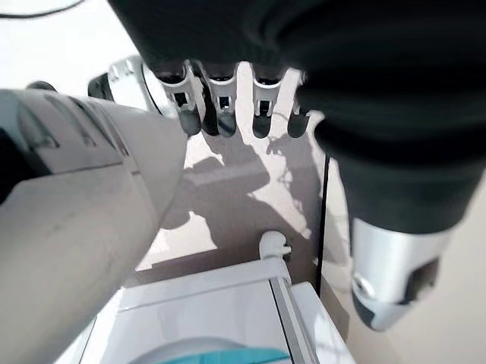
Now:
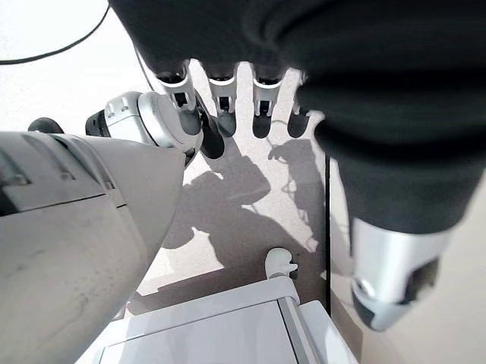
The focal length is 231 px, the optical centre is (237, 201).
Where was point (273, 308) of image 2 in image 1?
[265, 287]
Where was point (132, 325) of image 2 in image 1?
[125, 298]
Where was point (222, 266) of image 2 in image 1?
[217, 246]
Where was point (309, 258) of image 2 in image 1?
[303, 243]
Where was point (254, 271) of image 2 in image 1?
[248, 251]
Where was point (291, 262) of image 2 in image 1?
[285, 244]
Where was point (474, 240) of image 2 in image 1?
[469, 227]
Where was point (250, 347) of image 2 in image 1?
[239, 323]
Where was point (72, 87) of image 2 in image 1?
[72, 51]
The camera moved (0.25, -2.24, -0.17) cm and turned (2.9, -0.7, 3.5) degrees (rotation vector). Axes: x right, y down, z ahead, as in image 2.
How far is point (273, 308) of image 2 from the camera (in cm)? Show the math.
Same point in image 1: (265, 287)
Lens distortion: small
Corrected for the turn = (265, 287) rotated by (-2.9, 0.7, -3.5) degrees = (274, 299)
Parallax in y = 299 − 308 = -9 px, too small to triangulate
Depth by eye ≈ 66.5 cm
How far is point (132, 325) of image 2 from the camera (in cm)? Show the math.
Same point in image 1: (125, 298)
Lens distortion: small
Corrected for the turn = (125, 298) rotated by (-2.9, 0.7, -3.5) degrees = (132, 318)
Parallax in y = 318 − 325 = -7 px, too small to triangulate
Depth by eye ≈ 72.6 cm
